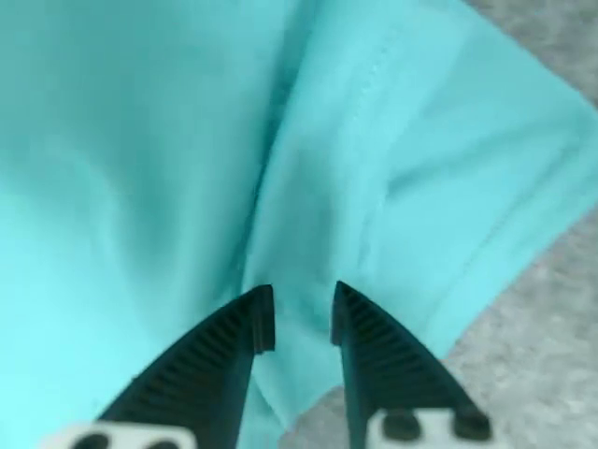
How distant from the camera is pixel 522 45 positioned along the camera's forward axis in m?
0.120

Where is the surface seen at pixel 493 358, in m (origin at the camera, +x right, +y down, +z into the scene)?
(0.075, 0.051, 0.161)

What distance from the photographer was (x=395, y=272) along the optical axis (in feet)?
0.436

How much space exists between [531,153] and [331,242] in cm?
6.1

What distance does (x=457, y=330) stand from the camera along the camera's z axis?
0.464 ft

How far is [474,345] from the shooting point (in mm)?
159

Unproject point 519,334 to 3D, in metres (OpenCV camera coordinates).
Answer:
(0.082, 0.040, 0.157)

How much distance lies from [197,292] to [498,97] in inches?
4.13

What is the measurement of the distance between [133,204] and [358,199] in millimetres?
67

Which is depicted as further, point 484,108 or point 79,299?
point 79,299

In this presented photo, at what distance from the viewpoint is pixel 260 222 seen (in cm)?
12.6

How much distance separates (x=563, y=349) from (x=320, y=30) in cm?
14.4

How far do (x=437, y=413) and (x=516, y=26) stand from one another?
0.344 ft

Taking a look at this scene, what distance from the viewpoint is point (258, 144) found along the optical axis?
0.121 metres

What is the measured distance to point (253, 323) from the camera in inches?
4.59

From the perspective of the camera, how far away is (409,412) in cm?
7.8

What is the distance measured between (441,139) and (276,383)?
0.096 metres

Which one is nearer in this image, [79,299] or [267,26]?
[267,26]

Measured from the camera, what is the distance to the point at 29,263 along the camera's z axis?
136 millimetres

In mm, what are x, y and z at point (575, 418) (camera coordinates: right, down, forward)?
(113, 79, 171)

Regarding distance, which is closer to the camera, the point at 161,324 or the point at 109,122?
the point at 109,122
